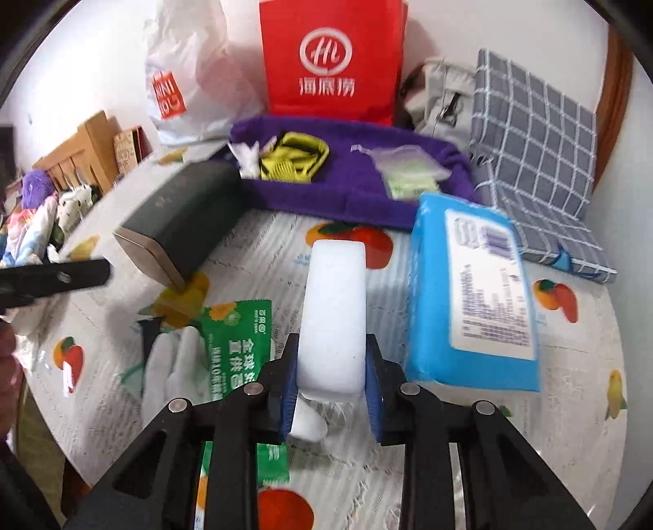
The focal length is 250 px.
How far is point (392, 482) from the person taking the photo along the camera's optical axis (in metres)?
0.118

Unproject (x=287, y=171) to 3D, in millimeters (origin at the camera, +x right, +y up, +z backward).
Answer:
(-50, 120, -264)

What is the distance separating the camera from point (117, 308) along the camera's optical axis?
18.7 centimetres

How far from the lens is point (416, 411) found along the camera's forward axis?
0.063 m

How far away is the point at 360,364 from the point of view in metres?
0.098

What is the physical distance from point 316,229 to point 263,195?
0.222ft

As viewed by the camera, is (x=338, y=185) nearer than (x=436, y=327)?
No

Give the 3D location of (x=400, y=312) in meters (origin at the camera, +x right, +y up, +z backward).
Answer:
(0.055, -0.028, -0.195)

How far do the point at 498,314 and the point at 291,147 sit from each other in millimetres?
308

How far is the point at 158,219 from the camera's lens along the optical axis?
0.555 feet

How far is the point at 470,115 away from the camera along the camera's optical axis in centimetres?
28.7

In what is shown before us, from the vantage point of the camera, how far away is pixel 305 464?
0.127m

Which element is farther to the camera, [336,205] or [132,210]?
[132,210]

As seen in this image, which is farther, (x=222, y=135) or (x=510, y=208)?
(x=222, y=135)

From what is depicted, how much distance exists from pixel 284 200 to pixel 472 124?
0.272 meters

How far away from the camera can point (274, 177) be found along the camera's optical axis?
0.263 metres

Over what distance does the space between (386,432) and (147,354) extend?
18.3 centimetres

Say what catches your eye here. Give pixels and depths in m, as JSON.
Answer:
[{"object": "green sachet", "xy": [239, 338], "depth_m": 0.156}, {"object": "white sponge block", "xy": [334, 313], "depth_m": 0.111}, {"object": "blue tissue pack", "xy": [470, 292], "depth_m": 0.136}, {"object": "purple towel", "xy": [360, 191], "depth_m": 0.226}, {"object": "yellow pouch", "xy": [294, 162], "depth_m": 0.288}]
